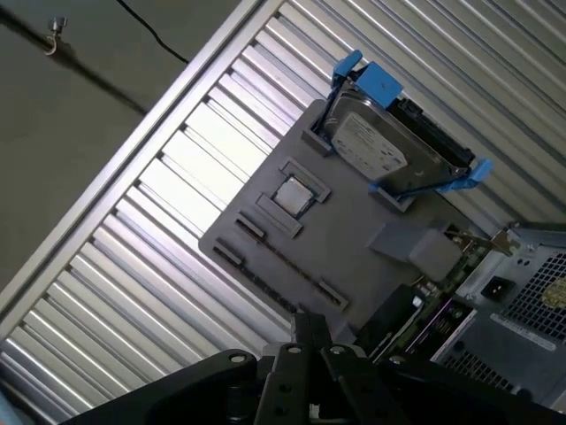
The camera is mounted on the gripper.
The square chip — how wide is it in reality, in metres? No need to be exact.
0.03
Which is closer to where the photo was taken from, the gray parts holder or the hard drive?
hard drive
